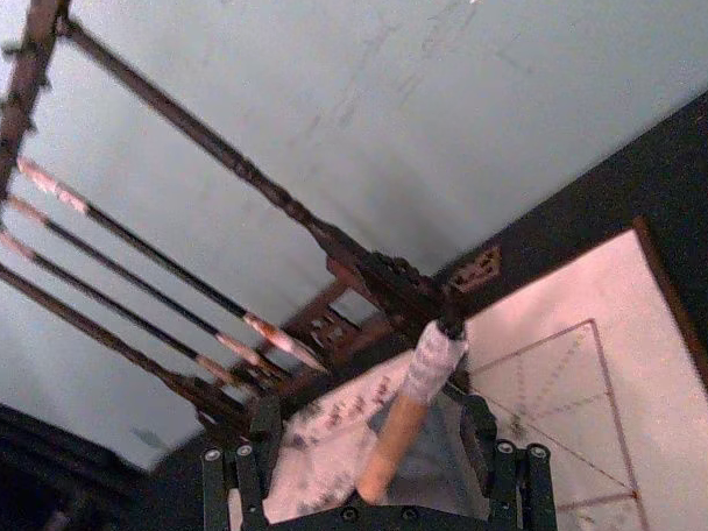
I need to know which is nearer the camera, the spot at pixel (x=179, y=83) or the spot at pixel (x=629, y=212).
The spot at pixel (x=629, y=212), I think.
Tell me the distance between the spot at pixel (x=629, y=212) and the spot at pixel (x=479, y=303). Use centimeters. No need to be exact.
I'd say 12cm.
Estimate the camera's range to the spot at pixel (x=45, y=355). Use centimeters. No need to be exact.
About 72cm from the camera.
